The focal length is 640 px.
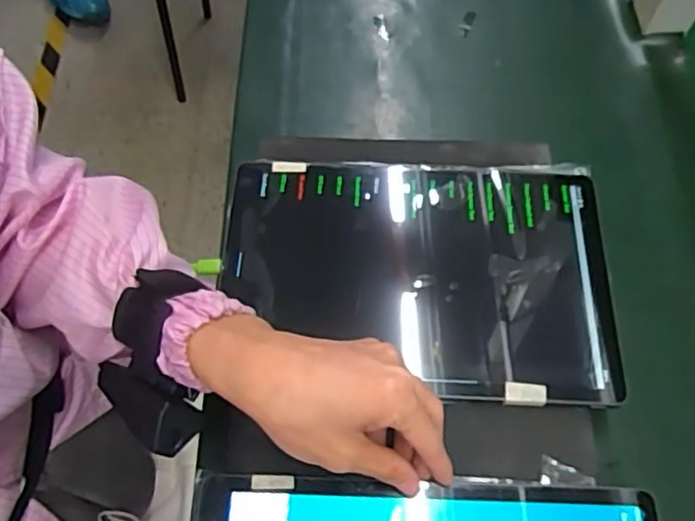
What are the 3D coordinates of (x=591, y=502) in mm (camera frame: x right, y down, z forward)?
(137, 135, 356)

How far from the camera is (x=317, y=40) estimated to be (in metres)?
0.574

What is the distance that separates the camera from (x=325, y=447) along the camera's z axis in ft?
1.031

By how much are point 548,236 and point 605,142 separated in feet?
0.483

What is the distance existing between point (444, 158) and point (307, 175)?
0.102 metres

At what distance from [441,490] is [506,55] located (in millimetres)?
385

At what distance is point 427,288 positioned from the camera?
0.414m

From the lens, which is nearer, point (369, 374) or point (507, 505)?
point (369, 374)

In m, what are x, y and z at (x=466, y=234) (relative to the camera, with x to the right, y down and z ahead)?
(0.081, -0.018, 0.432)

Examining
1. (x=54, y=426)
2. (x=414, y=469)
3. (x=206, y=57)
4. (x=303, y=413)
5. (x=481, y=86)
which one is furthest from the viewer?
(x=206, y=57)

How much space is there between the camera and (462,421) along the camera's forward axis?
0.383 m

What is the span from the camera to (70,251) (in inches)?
14.37

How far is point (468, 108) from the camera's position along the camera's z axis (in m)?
0.539

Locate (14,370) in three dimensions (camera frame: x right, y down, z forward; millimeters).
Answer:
(-190, 63, 365)

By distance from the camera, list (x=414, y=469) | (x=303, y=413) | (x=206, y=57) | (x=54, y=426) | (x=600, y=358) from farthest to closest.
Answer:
(x=206, y=57)
(x=54, y=426)
(x=600, y=358)
(x=414, y=469)
(x=303, y=413)

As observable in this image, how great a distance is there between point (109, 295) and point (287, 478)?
144 mm

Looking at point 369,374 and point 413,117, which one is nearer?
point 369,374

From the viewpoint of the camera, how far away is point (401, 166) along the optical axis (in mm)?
462

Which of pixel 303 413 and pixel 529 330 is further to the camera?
pixel 529 330

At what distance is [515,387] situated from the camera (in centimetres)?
38.4

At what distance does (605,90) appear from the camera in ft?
1.790

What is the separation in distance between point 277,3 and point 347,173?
9.16 inches

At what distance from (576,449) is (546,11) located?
40.4cm
